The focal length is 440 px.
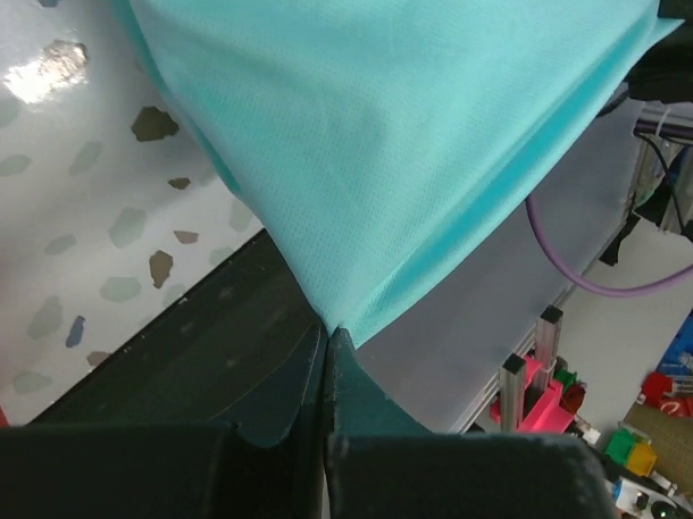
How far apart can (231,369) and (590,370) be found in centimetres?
234.4

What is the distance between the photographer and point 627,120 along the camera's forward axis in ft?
2.043

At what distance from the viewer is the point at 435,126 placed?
16.4cm

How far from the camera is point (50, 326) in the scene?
0.631 ft

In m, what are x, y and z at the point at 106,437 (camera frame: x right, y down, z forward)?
(-0.018, 0.013, 0.033)

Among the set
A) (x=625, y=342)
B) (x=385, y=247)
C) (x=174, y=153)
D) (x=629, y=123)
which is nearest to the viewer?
(x=385, y=247)

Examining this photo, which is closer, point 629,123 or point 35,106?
point 35,106

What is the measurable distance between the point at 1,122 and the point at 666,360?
8.898 ft

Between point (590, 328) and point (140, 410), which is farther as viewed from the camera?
point (590, 328)

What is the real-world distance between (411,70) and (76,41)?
0.397 ft

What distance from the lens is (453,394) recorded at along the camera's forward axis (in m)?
0.601

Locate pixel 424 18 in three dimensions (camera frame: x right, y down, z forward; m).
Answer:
(0.030, -0.094, 0.171)

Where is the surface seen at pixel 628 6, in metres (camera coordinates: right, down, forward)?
(0.134, -0.121, 0.207)

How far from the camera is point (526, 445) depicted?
0.106 ft

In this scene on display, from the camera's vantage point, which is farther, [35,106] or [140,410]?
[140,410]

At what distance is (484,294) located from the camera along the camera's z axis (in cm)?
52.2

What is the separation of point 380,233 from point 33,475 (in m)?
0.126

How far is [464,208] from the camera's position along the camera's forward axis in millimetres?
170

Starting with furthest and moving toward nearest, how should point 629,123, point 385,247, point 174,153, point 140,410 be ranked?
1. point 629,123
2. point 140,410
3. point 174,153
4. point 385,247

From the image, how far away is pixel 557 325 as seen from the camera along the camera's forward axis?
0.733 m

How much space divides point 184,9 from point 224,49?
0.65 inches

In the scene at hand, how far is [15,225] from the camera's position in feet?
0.549

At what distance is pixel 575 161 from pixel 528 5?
0.409 metres
